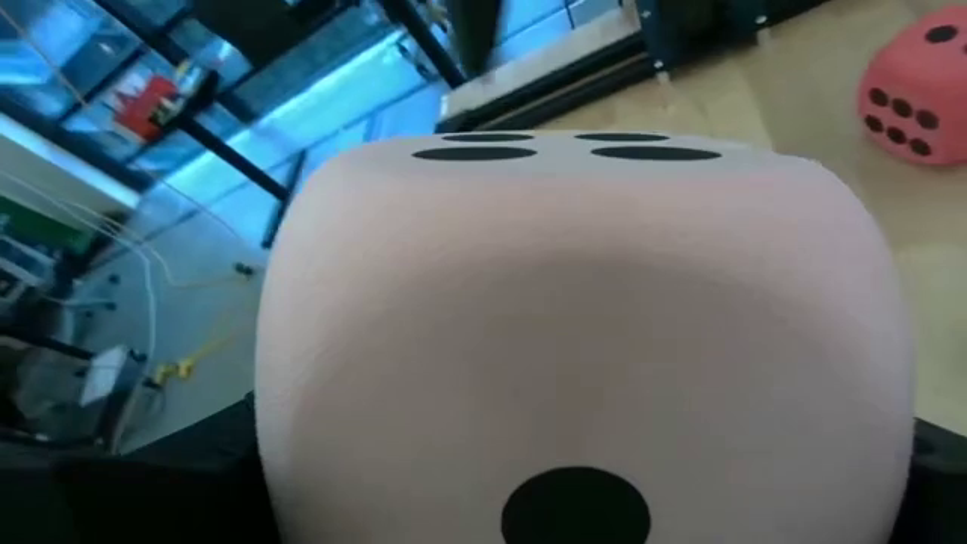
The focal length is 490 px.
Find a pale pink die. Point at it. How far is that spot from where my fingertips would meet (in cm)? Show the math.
Where the fingertips would meet: at (533, 361), depth ≈ 11.0 cm
Pale pink die: at (582, 333), depth ≈ 5.2 cm
Ahead = object depth - fingertip depth = 5.2 - 11.0 = -5.8 cm
Right of the fingertips ≈ 0.0 cm
Down from the fingertips ≈ -1.3 cm
Total distance = √(ahead² + right² + down²) = √((-5.8)² + 0.0² + (-1.3)²) = 5.9 cm
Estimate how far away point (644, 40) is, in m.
0.56
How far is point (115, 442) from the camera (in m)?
2.35
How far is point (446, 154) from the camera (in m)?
0.07
